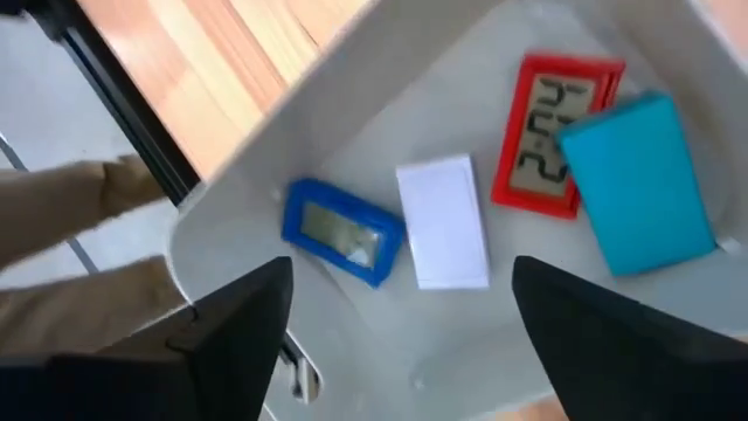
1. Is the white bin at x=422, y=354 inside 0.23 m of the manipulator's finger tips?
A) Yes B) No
A) Yes
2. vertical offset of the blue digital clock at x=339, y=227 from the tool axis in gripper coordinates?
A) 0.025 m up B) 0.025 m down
B) 0.025 m down
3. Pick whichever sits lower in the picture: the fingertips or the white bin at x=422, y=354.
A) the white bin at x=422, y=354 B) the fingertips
A) the white bin at x=422, y=354
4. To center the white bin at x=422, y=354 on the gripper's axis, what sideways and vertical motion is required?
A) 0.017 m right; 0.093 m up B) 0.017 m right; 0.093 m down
B) 0.017 m right; 0.093 m down
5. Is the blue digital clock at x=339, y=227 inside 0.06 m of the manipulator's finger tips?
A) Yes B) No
B) No
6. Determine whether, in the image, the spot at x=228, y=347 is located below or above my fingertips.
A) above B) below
B) below
